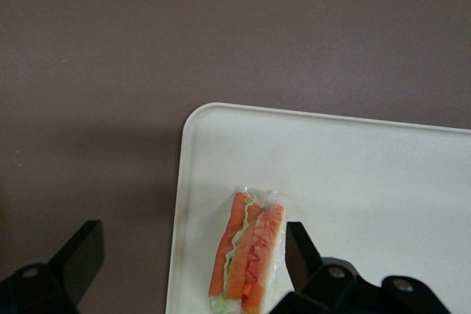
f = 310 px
<question>How far must I push the gripper forward so the fingertips line up with the tray at <362, 162>?</question>
<answer>14.7 cm</answer>
<question>What forward distance along the gripper's pointing direction separates the fingertips from the sandwich at <249, 255>?</question>
<answer>7.6 cm</answer>
<question>How far to the left or right of where the gripper is pointing is the sandwich at <249, 255>?</question>
<answer>3.6 cm to the right</answer>
<question>For the tray at <362, 162>, what's the left/right correction for the gripper?</question>
<answer>15.7 cm to the right</answer>
